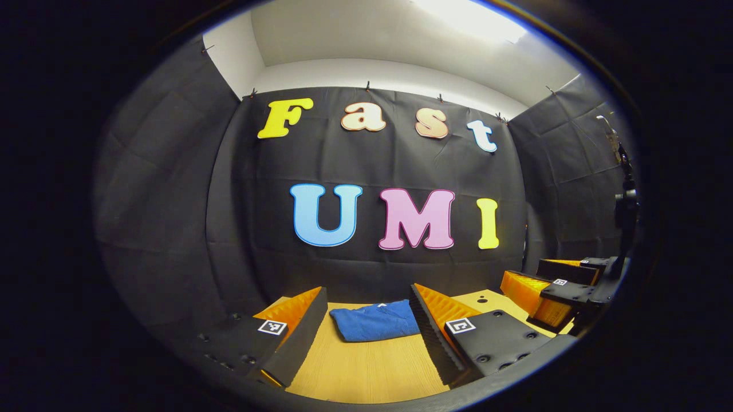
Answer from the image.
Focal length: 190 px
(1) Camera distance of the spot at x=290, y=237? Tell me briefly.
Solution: I'd estimate 782 millimetres.
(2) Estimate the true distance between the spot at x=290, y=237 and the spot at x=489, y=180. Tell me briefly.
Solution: approx 1097 millimetres
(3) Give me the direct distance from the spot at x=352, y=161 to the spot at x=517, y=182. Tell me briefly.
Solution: The distance is about 1034 millimetres.
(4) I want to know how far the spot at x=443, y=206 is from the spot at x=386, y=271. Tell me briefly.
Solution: Roughly 440 millimetres in a straight line.
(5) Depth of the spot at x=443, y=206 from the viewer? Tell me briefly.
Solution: It's roughly 822 millimetres from the lens.
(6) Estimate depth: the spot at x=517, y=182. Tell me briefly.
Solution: Roughly 856 millimetres.
